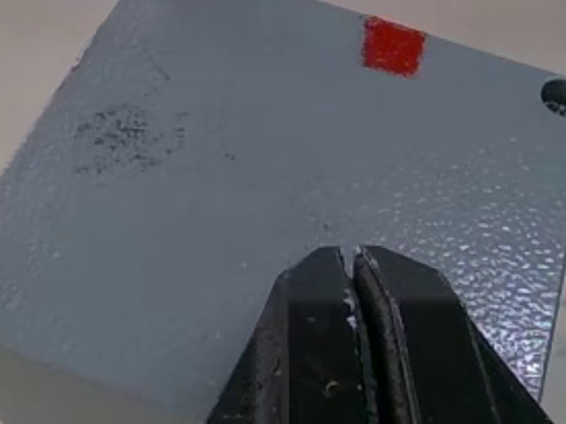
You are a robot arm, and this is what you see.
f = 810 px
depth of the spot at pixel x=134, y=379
9.7 cm
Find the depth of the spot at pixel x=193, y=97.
12.0 cm
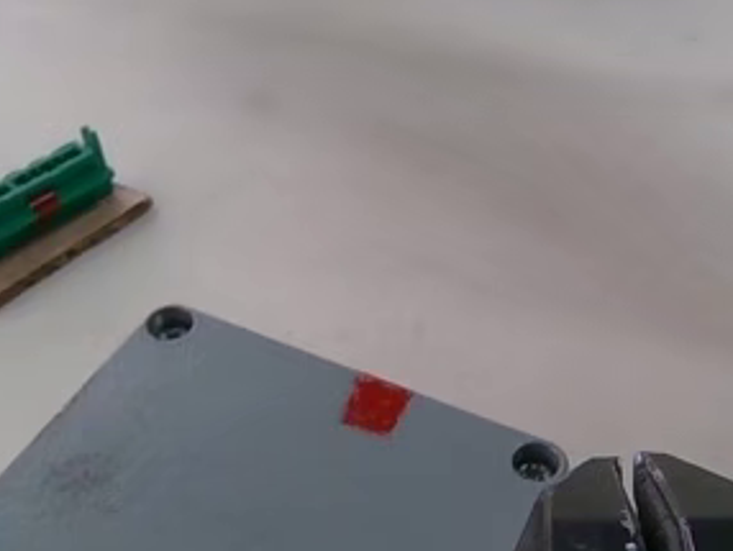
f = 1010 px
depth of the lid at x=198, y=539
14.7 cm
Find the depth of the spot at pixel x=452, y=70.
33.2 cm
